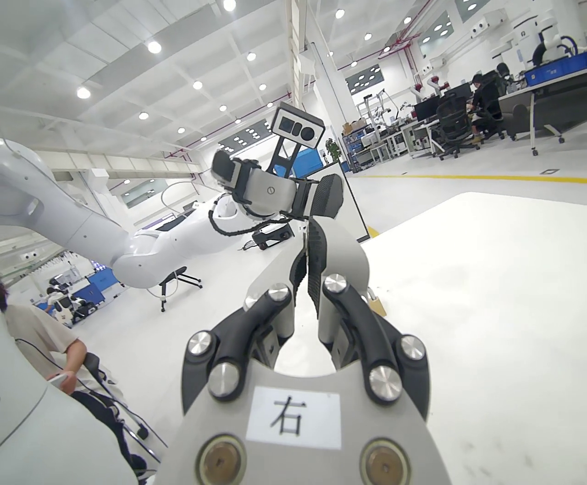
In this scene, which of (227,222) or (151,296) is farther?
(151,296)

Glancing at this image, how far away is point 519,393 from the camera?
184 millimetres

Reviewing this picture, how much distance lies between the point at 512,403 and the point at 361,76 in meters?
7.880

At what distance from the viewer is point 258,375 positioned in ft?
0.214

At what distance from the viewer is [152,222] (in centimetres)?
606.6

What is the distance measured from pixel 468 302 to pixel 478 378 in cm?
11.1

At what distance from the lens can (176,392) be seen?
1.549 metres

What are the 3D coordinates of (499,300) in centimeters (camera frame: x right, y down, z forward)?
(25.6, 8.5, 27.7)

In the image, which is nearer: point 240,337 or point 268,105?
point 240,337

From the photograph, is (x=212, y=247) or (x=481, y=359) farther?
(x=212, y=247)

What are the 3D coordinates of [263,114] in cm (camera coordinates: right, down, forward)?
(-111.8, -355.6, 642.2)

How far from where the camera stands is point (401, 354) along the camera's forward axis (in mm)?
73

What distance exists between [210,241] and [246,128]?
703.7 cm

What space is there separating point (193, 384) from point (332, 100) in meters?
6.893

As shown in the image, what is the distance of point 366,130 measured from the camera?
597.6 cm

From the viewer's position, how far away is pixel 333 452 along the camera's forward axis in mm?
49

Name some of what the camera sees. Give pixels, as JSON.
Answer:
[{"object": "lock", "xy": [376, 304]}]

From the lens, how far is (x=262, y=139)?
6.669 meters
